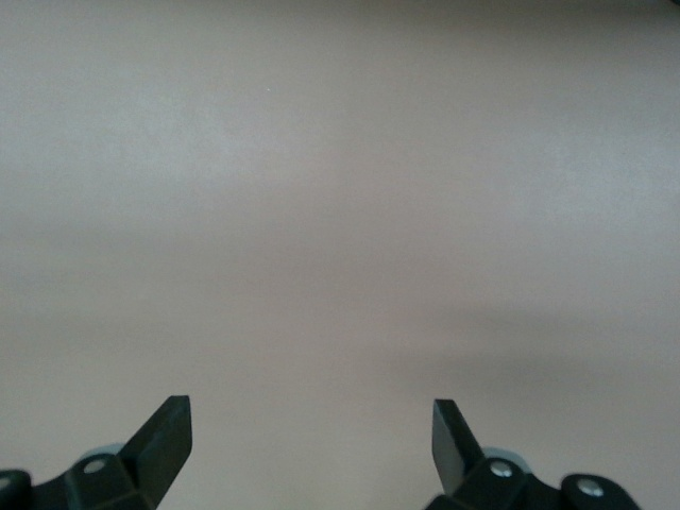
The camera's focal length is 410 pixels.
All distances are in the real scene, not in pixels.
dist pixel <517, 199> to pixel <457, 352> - 9.3 in
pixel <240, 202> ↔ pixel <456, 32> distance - 14.7 in
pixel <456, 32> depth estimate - 21.5 in
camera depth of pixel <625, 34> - 21.4 in
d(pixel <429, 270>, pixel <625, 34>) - 16.0 in
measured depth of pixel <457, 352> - 23.7 in
